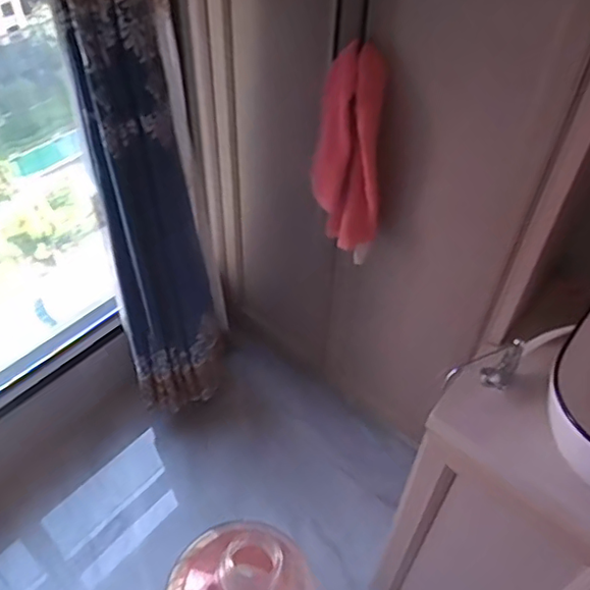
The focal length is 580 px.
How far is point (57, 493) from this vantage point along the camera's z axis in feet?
4.92

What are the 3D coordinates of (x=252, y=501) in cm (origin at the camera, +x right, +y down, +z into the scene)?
(-11.1, 53.7, 152.2)

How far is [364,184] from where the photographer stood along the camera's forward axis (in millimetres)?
1060

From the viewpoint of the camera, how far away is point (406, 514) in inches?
38.89

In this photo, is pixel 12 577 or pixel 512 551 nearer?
pixel 512 551

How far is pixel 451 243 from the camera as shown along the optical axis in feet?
3.79

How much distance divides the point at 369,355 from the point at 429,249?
1.220ft

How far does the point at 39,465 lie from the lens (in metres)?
1.54

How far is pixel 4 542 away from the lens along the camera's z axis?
144.7 cm

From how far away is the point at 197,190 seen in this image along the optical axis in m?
1.49

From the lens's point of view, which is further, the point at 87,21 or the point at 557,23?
the point at 87,21

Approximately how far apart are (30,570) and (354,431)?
0.87 metres

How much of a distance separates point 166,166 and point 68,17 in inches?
11.97

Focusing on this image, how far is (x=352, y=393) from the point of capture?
1579mm

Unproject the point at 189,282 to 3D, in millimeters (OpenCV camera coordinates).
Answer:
(-236, -27, 1302)

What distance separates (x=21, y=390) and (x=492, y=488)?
110.8cm

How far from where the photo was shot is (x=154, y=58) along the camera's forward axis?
964mm

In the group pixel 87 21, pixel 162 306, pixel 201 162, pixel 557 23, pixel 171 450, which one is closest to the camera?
pixel 557 23

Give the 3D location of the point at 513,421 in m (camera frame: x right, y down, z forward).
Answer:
(0.301, 0.174, 0.806)

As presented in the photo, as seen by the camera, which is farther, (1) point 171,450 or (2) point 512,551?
(1) point 171,450

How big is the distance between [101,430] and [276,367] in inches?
20.63

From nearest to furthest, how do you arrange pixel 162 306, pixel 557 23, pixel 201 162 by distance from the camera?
pixel 557 23 → pixel 162 306 → pixel 201 162

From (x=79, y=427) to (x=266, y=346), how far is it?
1.862 feet
